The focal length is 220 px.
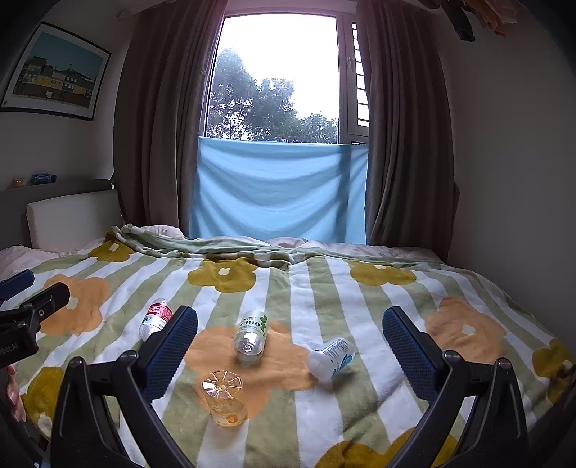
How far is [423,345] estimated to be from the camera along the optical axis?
7.5 cm

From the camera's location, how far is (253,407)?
0.28 m

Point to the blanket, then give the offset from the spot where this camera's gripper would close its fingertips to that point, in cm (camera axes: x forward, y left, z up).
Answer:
(324, 287), offset (53.5, -11.1, -9.0)

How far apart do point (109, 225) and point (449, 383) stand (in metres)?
1.41

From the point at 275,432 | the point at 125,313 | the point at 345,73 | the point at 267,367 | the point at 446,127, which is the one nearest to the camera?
the point at 275,432

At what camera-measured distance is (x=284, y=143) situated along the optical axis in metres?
1.22

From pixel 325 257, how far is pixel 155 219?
3.104 feet

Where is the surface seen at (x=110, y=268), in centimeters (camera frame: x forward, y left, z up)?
(60.5, 63.5, -7.9)

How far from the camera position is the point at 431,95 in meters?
0.92

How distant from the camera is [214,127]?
1195 mm

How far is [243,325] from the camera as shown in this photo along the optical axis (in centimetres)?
43.1

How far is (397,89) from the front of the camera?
0.91m

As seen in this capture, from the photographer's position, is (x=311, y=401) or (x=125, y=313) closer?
(x=311, y=401)

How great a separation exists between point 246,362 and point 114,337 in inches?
13.07

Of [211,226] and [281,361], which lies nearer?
[281,361]

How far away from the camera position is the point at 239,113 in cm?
117.9

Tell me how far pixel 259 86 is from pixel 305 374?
1.48m

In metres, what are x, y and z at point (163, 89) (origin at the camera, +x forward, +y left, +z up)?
(0.879, 0.711, 0.898)
